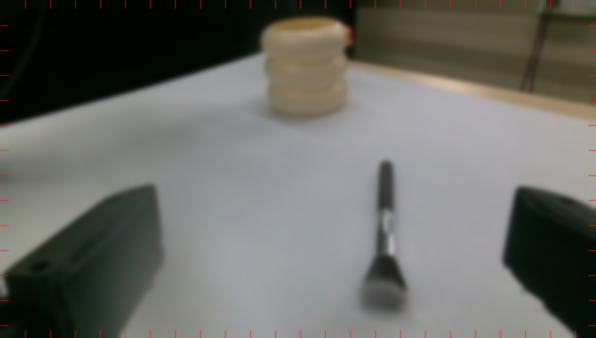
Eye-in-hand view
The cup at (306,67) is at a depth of 395 mm.
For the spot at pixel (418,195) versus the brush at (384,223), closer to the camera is the brush at (384,223).
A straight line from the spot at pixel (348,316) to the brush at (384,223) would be 72 mm long.
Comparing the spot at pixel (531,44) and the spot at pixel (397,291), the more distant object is the spot at pixel (531,44).
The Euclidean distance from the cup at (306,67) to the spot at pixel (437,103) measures 171 mm.
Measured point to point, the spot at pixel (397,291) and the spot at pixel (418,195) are 111 mm apart.
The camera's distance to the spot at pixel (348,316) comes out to 194 mm.
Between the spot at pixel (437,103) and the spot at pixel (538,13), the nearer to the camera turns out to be the spot at pixel (437,103).
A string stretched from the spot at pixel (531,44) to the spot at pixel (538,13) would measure 103 mm.
